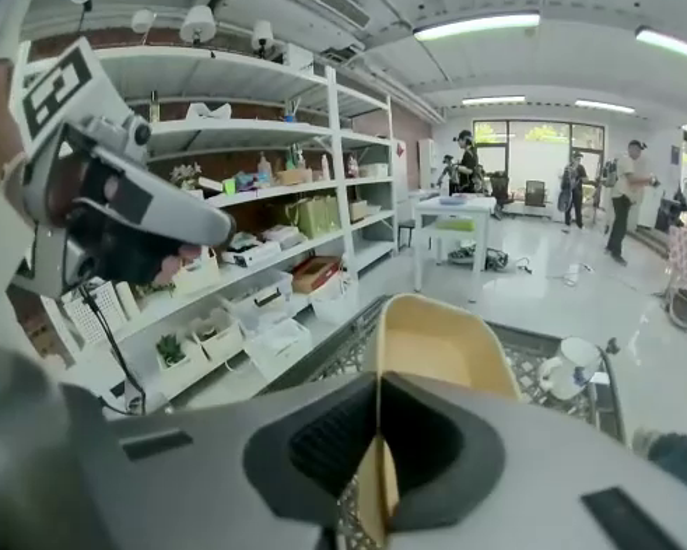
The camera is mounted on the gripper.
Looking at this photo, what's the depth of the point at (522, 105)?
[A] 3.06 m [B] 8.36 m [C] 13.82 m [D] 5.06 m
A
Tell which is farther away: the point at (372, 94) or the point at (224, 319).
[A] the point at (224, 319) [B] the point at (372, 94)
B
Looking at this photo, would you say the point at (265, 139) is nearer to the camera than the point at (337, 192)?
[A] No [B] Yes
B
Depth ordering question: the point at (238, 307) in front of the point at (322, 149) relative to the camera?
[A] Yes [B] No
A
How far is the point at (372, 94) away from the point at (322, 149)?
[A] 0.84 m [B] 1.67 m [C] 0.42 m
B
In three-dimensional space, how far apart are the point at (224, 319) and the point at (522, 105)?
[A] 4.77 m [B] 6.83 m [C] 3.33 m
B
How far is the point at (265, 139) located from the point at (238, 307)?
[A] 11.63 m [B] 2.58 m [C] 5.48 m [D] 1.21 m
D
